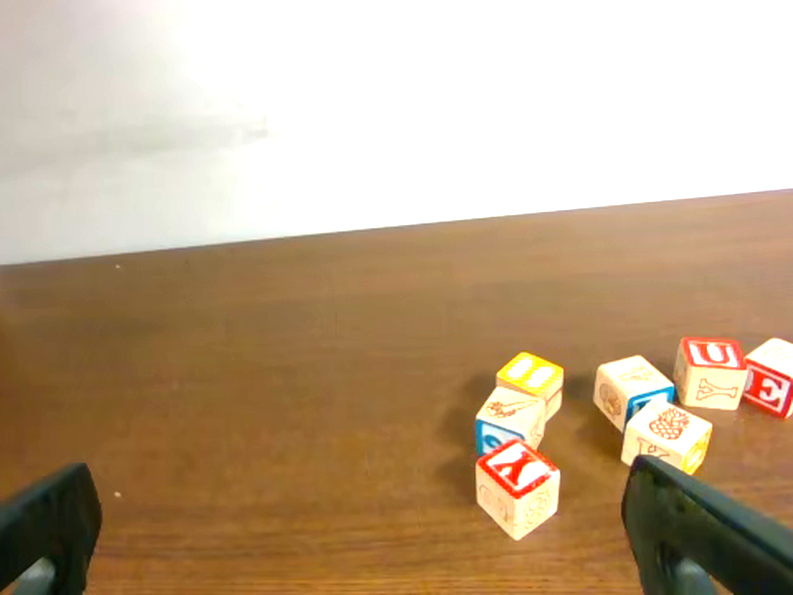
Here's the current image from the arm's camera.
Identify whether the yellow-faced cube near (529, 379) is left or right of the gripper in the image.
right
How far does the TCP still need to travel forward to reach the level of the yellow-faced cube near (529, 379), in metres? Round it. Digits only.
0.20
